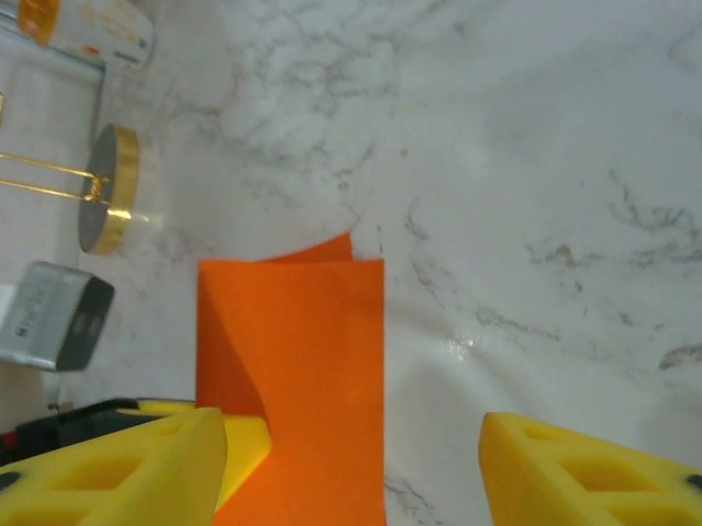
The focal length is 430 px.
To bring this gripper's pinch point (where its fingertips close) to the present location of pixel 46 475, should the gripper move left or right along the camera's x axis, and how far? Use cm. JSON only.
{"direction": "left", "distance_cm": 4.6}

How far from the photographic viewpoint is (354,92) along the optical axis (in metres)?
0.222

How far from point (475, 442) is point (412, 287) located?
6.3 centimetres

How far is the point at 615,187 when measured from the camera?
0.129 metres

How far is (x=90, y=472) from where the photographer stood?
0.232ft

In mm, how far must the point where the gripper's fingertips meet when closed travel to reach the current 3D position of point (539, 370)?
76

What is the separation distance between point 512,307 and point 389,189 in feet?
0.258

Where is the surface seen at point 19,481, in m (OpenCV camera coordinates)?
(-0.048, 0.031, 0.062)

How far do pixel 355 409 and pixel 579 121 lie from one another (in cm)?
14.2

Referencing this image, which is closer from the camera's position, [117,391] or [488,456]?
[488,456]

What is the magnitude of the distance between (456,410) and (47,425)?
6.01 inches

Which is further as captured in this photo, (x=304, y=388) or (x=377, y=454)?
(x=304, y=388)

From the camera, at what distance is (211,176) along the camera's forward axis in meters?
0.330

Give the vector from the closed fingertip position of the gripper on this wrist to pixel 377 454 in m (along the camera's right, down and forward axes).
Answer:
(0.011, 0.043, 0.088)

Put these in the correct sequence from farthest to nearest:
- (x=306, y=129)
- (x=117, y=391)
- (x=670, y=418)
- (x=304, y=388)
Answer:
(x=117, y=391) > (x=306, y=129) > (x=304, y=388) > (x=670, y=418)

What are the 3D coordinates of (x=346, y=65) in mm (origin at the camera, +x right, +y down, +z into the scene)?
(-2, -108, 230)

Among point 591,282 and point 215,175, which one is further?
point 215,175

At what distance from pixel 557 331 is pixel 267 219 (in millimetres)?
182

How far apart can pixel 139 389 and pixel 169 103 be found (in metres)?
0.272

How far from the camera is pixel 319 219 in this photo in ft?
0.751

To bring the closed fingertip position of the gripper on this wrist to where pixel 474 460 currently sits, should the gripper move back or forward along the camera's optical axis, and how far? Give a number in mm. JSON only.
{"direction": "forward", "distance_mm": 57}

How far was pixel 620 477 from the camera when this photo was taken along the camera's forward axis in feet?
0.225

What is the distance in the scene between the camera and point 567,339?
0.439 feet

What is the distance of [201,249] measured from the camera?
0.327m

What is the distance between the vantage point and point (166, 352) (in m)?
0.349

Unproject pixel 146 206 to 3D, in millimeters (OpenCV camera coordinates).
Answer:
(-204, -60, 429)

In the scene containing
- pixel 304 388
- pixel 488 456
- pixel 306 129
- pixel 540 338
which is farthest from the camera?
pixel 306 129
